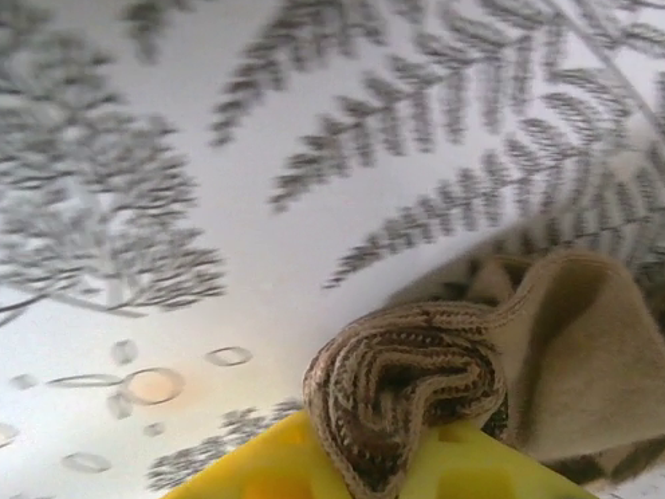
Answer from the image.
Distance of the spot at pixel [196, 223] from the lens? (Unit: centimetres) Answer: roughly 7 centimetres
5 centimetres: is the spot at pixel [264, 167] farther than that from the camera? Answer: yes
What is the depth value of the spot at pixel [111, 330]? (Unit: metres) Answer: roughly 0.08 metres
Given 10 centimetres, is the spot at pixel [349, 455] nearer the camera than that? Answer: yes
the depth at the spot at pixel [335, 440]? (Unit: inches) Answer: roughly 3 inches
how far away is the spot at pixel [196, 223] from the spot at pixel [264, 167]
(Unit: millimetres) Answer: roughly 12 millimetres
